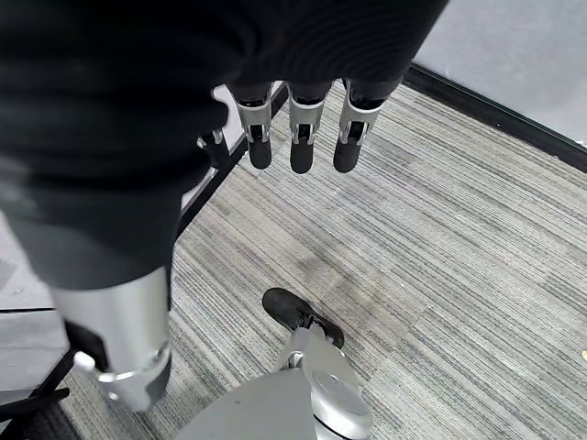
how far apart pixel <271, 400> and pixel <450, 267>
Answer in meters. -> 0.522 m.
distance from pixel <113, 275> to pixel <153, 278>, in meters? -> 0.010 m.
does pixel <271, 400> exceed 0.3 m in distance from the camera -> No.
Check the photo: how much farther is pixel <490, 140> than pixel <153, 278>, in meters? -> 0.523 m.
